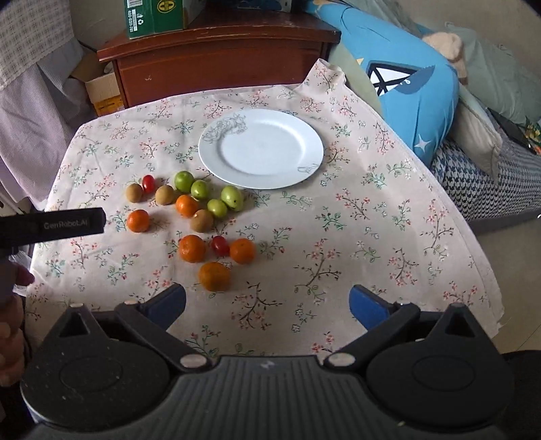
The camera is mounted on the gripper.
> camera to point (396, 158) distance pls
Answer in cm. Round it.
I'd say 34 cm.
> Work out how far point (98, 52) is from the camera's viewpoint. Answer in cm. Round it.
Roughly 32 cm.
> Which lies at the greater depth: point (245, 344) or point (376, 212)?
Point (376, 212), I'd say.
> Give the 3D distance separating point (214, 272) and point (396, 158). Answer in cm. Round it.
It comes to 30 cm.
